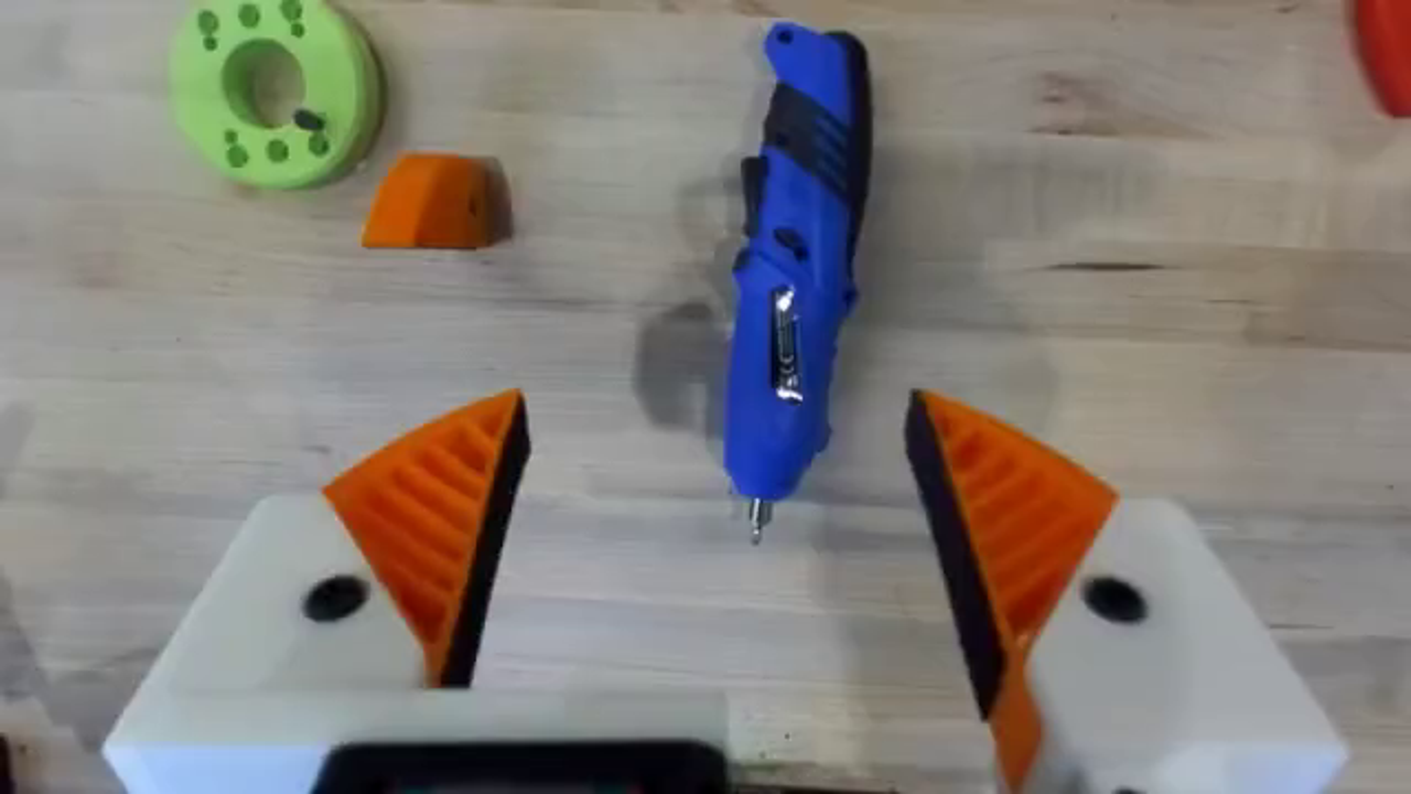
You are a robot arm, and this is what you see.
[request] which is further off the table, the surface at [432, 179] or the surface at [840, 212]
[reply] surface at [432, 179]
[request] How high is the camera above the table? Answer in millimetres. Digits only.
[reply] 383
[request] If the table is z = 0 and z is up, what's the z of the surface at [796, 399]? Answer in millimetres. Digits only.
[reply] 44
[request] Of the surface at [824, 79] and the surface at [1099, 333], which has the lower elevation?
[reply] surface at [1099, 333]
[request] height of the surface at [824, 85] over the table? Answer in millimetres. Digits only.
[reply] 36
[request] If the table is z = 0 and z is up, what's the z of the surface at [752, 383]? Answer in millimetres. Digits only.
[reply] 41
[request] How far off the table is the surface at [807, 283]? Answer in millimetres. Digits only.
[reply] 41
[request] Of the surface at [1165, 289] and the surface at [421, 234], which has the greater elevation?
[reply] surface at [421, 234]
